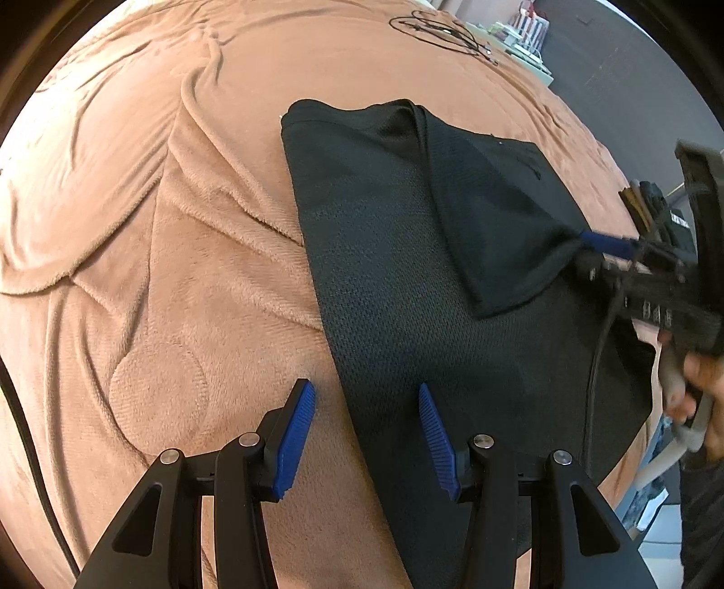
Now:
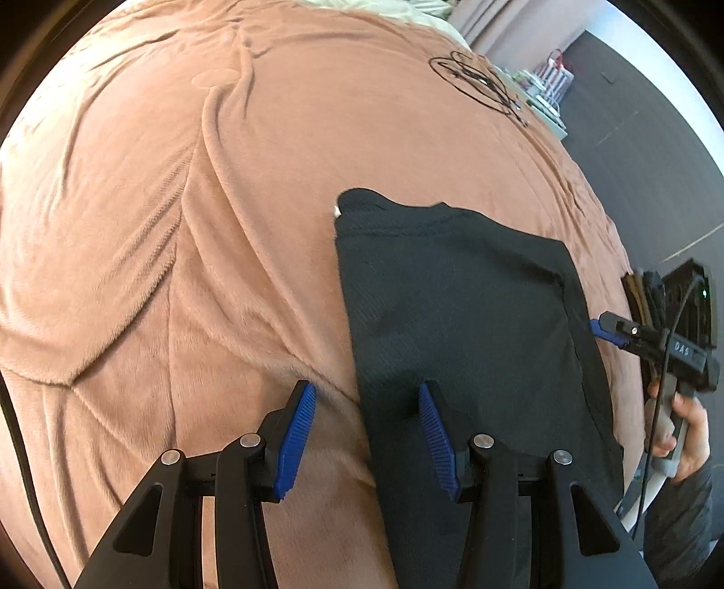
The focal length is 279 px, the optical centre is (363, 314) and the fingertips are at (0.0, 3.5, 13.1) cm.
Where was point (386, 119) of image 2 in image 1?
[344, 65]
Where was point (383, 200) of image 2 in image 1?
[328, 107]
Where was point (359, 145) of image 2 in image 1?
[317, 83]
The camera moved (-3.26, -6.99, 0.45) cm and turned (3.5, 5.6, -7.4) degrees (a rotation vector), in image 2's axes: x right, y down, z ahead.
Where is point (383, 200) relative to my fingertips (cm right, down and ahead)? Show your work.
Same point in image 1: (328, 107)
Lens distortion: too large to triangulate
Depth ≈ 15.6 cm
Right of the camera ≈ 1.2 cm
Down from the camera ≈ -6.7 cm
Offset = (right, down, depth) − fingertips = (1.2, -6.7, 15.6) − (0.0, 3.5, 13.1) = (1.2, -10.2, 2.5) cm
Between the fingers? no
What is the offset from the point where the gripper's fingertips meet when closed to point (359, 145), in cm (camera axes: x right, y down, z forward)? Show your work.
Same point in image 1: (317, 83)
Lens distortion: too large to triangulate
Depth ≈ 19.3 cm
Right of the camera ≈ -0.3 cm
Down from the camera ≈ -13.5 cm
Offset = (right, down, depth) − fingertips = (-0.3, -13.5, 19.3) − (0.0, 3.5, 13.1) = (-0.3, -17.0, 6.2) cm
Between the fingers? no
